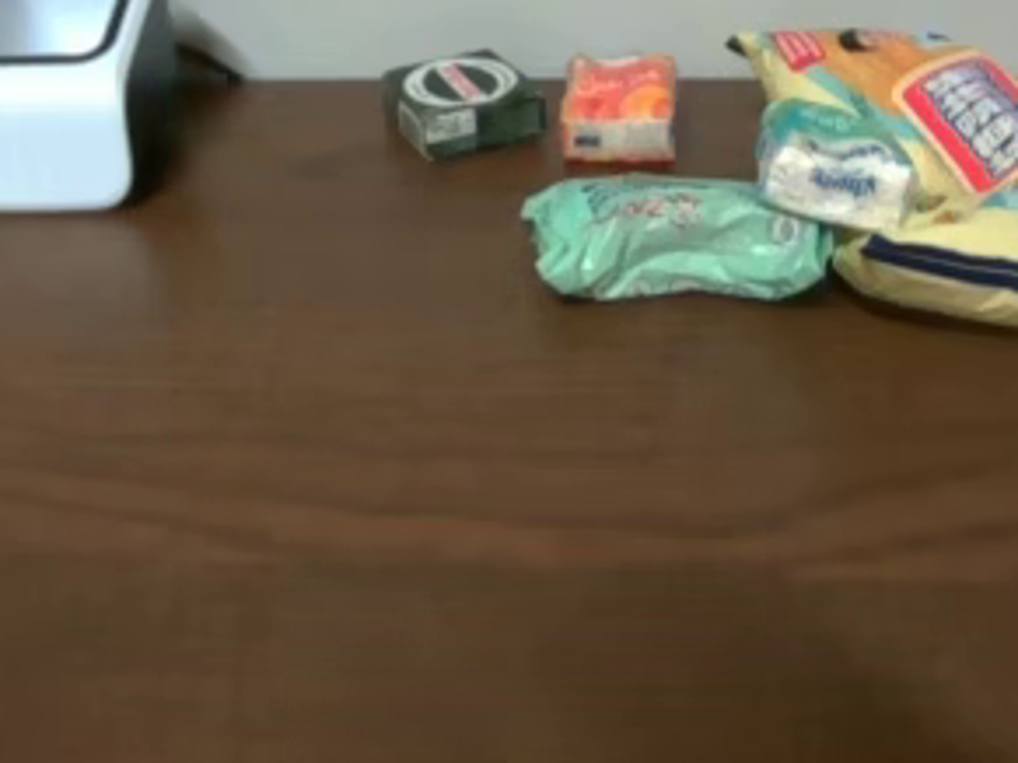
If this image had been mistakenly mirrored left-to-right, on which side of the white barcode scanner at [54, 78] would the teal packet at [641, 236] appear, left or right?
Left.
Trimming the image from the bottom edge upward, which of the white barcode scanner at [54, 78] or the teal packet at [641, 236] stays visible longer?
The white barcode scanner.
